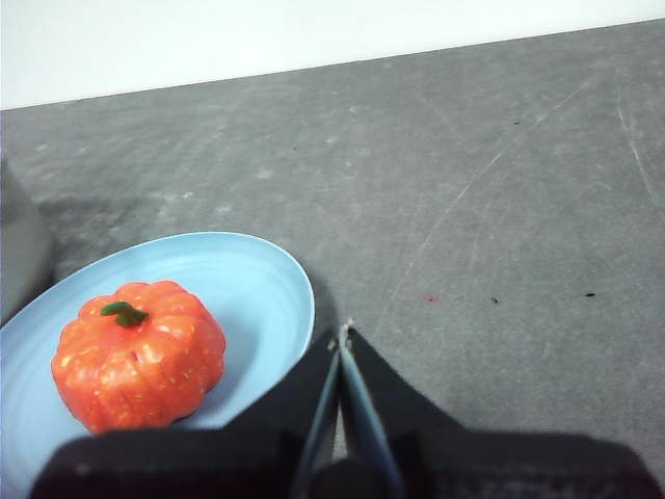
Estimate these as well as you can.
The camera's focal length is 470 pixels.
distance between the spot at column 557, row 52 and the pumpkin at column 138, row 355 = 24.0 inches
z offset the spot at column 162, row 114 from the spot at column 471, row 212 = 11.9 inches
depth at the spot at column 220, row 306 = 12.4 inches
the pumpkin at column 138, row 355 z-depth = 8.4 inches
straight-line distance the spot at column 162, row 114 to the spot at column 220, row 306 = 17.5 inches
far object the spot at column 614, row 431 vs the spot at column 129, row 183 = the spot at column 129, row 183
